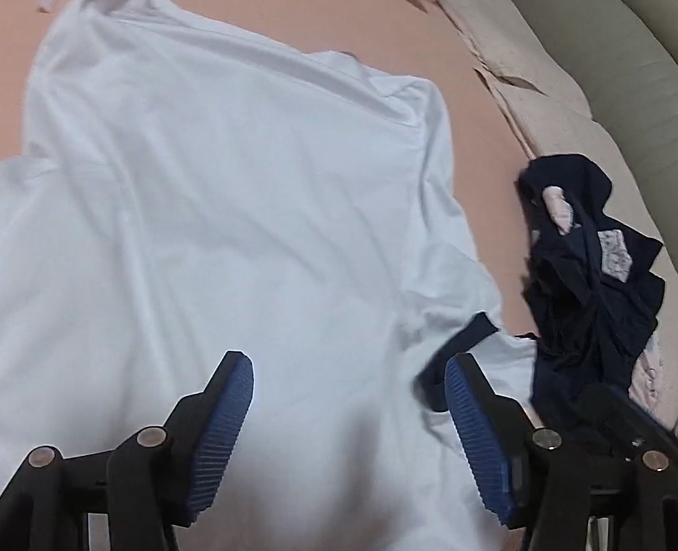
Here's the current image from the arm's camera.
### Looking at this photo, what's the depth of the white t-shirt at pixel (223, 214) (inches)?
8.2 inches from the camera.

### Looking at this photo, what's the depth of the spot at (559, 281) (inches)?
12.9 inches from the camera.

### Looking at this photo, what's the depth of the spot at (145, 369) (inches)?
5.6 inches from the camera.

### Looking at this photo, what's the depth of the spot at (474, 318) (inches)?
9.9 inches from the camera.

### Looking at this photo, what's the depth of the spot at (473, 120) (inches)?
19.4 inches from the camera.

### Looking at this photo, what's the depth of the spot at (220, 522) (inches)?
5.4 inches from the camera.

